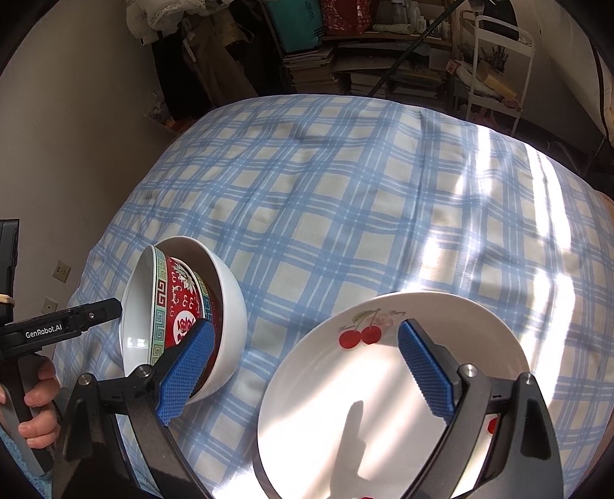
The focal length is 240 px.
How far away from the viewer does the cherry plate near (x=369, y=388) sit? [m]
That's 0.139 m.

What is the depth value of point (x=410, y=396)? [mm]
Around 132 mm.

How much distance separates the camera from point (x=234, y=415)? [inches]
About 6.3 in.

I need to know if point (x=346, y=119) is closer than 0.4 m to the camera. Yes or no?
yes

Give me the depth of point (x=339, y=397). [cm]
14.0 cm or so.

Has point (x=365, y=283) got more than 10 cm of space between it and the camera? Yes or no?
yes

